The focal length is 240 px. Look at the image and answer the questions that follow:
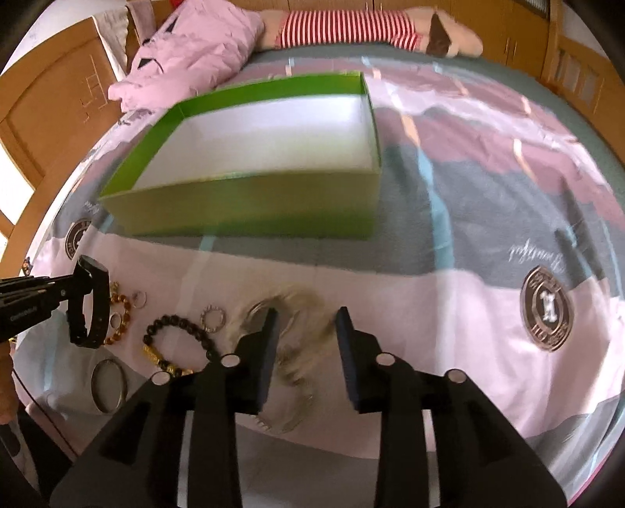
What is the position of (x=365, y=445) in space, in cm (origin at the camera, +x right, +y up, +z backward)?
(3.6, -12.2, -11.5)

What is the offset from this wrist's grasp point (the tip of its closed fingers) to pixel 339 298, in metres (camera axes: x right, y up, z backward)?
(0.021, 0.004, -0.041)

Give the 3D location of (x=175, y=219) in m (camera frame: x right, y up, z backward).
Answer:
(-0.122, 0.032, -0.196)

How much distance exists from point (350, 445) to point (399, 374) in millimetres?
98

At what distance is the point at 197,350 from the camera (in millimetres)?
162

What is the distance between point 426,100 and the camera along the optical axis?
0.909ft

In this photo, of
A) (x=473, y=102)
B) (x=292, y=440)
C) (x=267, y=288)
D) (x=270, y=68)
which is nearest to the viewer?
(x=292, y=440)

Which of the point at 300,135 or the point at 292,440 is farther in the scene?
the point at 300,135

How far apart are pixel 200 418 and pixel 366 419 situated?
11.9 cm

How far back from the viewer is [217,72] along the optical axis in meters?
0.448

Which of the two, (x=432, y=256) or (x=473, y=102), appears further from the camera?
(x=473, y=102)

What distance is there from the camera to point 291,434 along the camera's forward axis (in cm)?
12.5

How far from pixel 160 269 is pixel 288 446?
0.634ft

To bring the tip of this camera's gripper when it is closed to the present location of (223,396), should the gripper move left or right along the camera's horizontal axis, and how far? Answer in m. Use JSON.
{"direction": "left", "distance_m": 0.025}

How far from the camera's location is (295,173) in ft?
0.462

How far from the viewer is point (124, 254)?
0.224 meters

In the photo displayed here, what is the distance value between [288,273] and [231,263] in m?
0.053

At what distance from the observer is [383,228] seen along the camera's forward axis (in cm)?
19.6

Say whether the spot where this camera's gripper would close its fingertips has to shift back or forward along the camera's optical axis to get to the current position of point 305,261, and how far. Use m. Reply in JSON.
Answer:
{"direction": "forward", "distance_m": 0.061}

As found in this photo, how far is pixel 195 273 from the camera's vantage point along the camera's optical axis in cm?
19.8

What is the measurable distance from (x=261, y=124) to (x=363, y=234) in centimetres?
23.8

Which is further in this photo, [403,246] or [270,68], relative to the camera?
[270,68]

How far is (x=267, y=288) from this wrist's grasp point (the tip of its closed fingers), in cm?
6.3

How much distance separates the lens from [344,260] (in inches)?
7.31

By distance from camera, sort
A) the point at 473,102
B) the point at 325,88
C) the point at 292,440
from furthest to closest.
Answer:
the point at 473,102 > the point at 325,88 > the point at 292,440

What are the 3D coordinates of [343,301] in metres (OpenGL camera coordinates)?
(0.025, -0.034, -0.169)

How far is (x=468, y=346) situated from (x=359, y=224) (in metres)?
0.120
